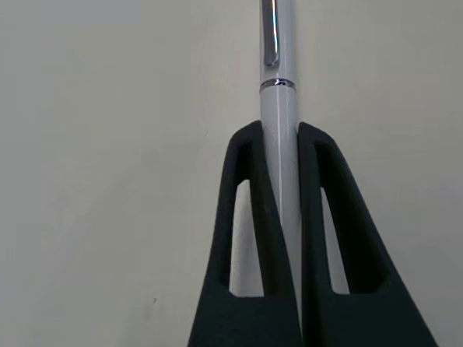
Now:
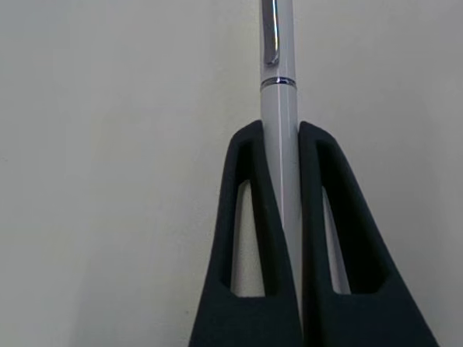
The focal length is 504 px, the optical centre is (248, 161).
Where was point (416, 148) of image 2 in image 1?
out of view
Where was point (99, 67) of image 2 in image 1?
out of view
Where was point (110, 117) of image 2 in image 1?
out of view
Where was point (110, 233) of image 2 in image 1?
out of view
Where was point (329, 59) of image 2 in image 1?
out of view
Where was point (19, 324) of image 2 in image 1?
out of view
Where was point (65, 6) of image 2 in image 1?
out of view
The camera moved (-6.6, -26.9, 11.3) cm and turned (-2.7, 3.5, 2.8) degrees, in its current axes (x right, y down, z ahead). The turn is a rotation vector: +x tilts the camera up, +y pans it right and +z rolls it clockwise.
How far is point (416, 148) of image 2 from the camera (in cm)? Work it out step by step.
Match in image 1: out of view, so can't triangulate
Depth ≈ 12.8 cm
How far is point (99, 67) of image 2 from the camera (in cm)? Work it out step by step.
Match in image 1: out of view, so can't triangulate
Depth ≈ 13.6 cm
